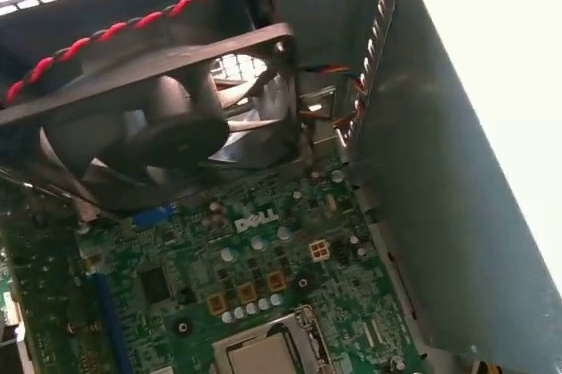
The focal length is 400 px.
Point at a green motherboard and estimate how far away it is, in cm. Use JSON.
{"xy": [243, 282], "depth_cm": 23.9}
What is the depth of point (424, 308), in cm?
22.4
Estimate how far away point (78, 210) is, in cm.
22.0
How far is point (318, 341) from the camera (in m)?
0.231
